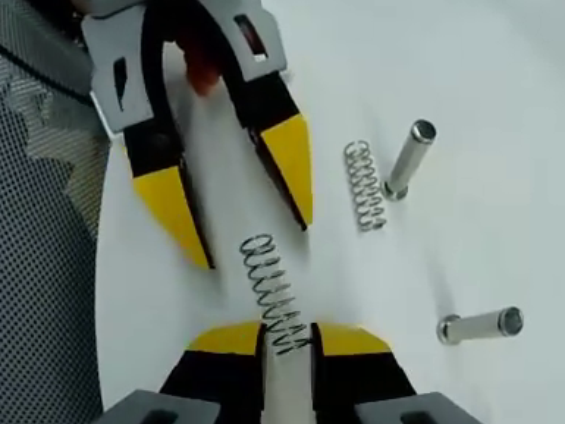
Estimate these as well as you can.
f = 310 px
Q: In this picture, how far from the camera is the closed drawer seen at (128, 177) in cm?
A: I can't see the closed drawer here.
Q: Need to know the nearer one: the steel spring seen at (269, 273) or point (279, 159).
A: point (279, 159)
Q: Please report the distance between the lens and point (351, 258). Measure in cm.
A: around 16.2 cm
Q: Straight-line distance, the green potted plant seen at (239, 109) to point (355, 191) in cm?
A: I can't see the green potted plant here.
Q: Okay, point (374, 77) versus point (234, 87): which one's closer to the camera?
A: point (234, 87)
